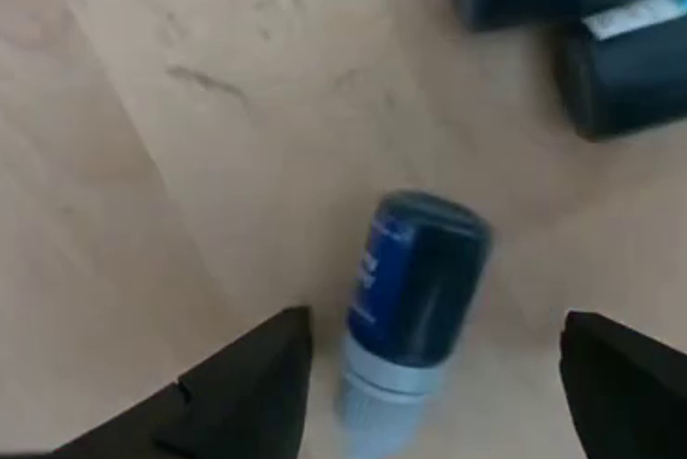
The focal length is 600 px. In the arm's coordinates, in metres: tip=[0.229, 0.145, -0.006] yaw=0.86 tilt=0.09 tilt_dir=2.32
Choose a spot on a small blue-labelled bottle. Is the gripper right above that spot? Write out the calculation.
Small blue-labelled bottle: pixel (409, 288)
Where the gripper would land: (432, 329)
Gap right in the picture ≈ -0.005 m
Gap up in the picture ≈ 0.012 m
Picture right, in the arm's axes = (cos(yaw), sin(yaw)) = (cos(0.86), sin(0.86)) = (0.652, 0.758)
Picture up, in the arm's axes = (-sin(yaw), cos(yaw)) = (-0.758, 0.652)
Move = gap right · picture right + gap up · picture up = -0.005 · (0.652, 0.758) + 0.012 · (-0.758, 0.652) = (-0.012, 0.004) m
Target = tip + move = (0.229, 0.145) + (-0.012, 0.004) = (0.217, 0.149) m
Distance to move = √((-0.012)² + 0.004²) = 0.013 m
Lined up (within 0.02 m)? 0.013 < 0.02, so yes
